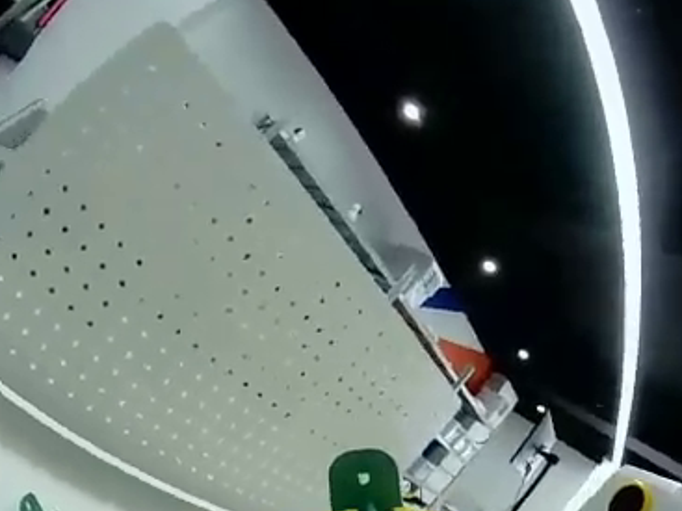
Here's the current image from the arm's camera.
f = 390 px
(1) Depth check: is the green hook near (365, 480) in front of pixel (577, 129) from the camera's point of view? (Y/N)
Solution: Y
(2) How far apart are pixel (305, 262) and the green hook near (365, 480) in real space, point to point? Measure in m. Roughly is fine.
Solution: Pixel (305, 262) and the green hook near (365, 480) sit about 0.3 meters from each other.
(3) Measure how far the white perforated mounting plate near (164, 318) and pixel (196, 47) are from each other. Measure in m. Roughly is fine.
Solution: Measured in 3D, the distance from the white perforated mounting plate near (164, 318) to pixel (196, 47) is 2.7 meters.
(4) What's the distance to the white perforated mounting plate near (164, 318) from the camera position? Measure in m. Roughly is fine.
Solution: Measured from the camera, the white perforated mounting plate near (164, 318) is 0.4 meters away.
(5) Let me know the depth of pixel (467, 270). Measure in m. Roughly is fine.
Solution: Pixel (467, 270) is at a depth of 4.0 meters.
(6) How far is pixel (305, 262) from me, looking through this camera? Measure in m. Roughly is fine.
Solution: Pixel (305, 262) has a depth from the camera of 0.4 meters.
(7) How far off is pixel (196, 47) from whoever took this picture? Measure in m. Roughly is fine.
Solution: The camera sees pixel (196, 47) at a depth of 2.4 meters.
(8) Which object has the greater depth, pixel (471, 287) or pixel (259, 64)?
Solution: Comparing pixel (259, 64) and pixel (471, 287), the more distant object is pixel (471, 287).
